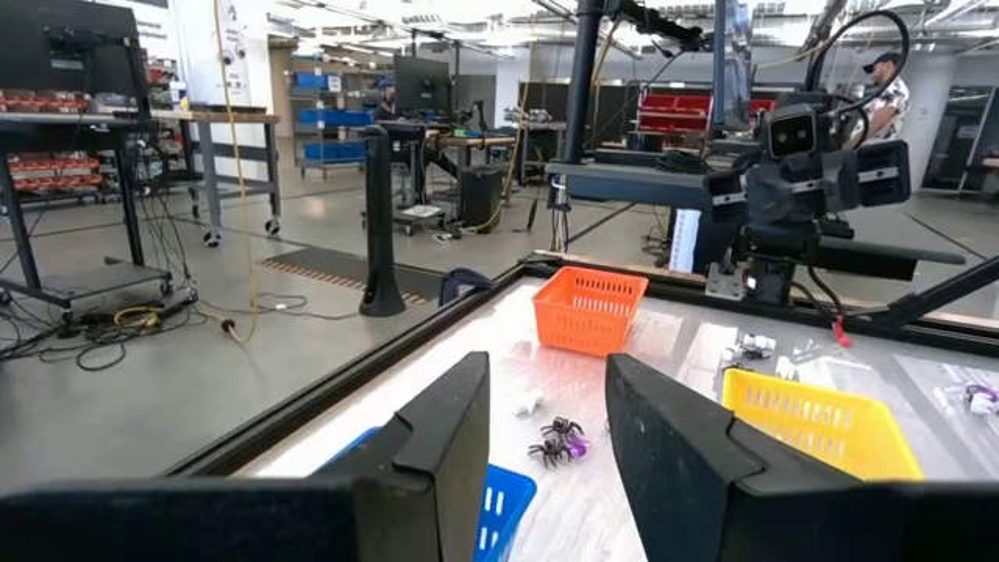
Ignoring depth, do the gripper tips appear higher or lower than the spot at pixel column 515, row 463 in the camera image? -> In the camera image, the gripper tips appear higher than the spot at pixel column 515, row 463.
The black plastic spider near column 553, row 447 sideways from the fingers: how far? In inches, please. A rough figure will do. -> Looks like 1 inch right.
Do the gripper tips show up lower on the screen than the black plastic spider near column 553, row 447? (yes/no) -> No.
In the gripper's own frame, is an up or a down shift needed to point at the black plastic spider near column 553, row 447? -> It's down in the gripper's frame.
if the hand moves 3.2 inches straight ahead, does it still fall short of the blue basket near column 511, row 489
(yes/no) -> Yes
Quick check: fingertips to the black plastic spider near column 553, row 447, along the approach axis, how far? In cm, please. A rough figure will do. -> 23 centimeters along the approach axis.
